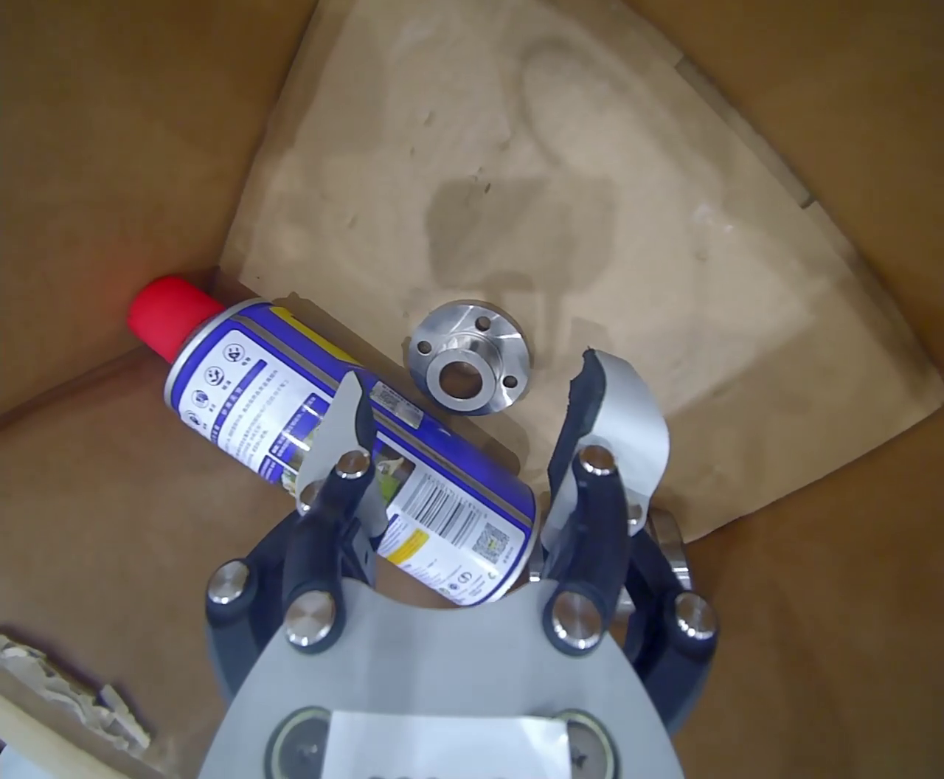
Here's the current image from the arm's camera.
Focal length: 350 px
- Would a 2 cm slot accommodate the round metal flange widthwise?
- Nope
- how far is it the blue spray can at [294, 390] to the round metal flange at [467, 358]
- Approx. 6.8 cm
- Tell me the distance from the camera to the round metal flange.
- Approx. 14.6 cm
